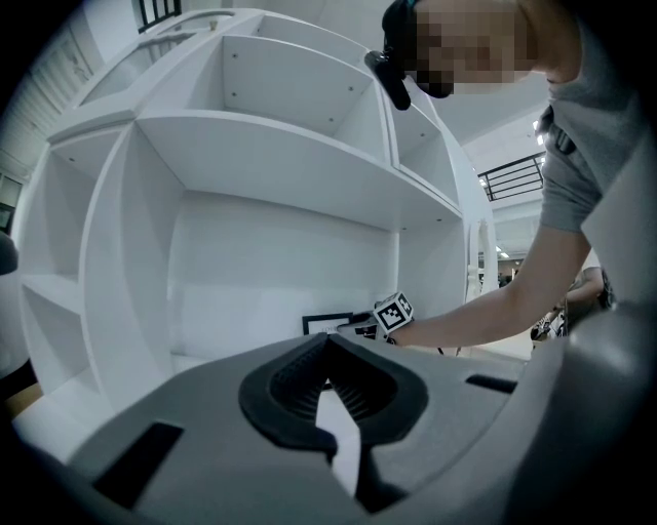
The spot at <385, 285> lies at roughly 54.4 centimeters from the camera.
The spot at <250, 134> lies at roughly 14.9 centimeters from the camera.
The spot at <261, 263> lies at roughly 37.7 centimeters from the camera.
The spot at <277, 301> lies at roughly 39.5 centimeters from the camera.
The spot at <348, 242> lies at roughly 47.7 centimeters from the camera.
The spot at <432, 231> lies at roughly 41.5 centimeters from the camera.
